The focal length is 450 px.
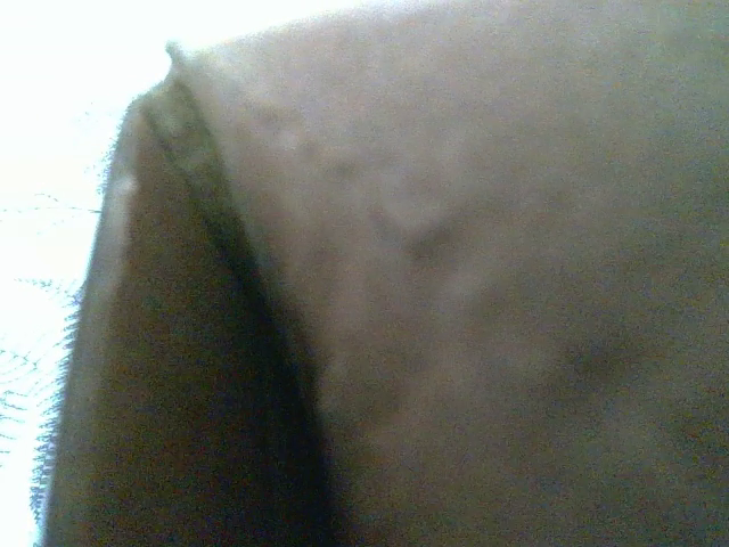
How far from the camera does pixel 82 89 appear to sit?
25.2cm

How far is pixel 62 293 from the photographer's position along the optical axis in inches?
7.35

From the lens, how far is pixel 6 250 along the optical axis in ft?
0.654

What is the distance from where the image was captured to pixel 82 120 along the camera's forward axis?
240 millimetres

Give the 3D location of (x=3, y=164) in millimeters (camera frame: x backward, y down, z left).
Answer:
(-226, -56, 188)

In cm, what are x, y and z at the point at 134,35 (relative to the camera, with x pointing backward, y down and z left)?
(-27.5, -14.9, 14.6)

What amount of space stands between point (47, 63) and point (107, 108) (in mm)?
67

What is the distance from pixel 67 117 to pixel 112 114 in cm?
2.5

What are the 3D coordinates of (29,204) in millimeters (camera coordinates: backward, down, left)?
(-212, -34, 164)

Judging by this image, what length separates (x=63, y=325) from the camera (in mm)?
179

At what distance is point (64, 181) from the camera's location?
21.8 cm

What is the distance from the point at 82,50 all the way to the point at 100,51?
12mm

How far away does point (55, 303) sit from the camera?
184 millimetres

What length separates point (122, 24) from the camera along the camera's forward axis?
0.282 meters

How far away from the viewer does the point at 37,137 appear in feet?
0.771

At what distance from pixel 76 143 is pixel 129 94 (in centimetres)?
4.1
